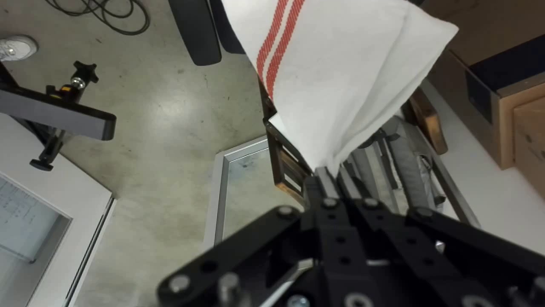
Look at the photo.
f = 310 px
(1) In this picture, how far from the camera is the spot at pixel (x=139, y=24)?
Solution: Roughly 5.2 feet.
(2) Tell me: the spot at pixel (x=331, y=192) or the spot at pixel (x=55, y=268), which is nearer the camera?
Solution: The spot at pixel (x=331, y=192).
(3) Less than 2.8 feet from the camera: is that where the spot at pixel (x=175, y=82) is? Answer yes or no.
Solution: No.
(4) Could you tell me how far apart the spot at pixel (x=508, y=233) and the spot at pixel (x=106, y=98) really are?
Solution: Roughly 6.7 feet.
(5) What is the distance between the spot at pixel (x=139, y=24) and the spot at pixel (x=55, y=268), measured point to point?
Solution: Roughly 5.4 feet.
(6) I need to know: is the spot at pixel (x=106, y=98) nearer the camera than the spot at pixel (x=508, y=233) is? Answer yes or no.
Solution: No.
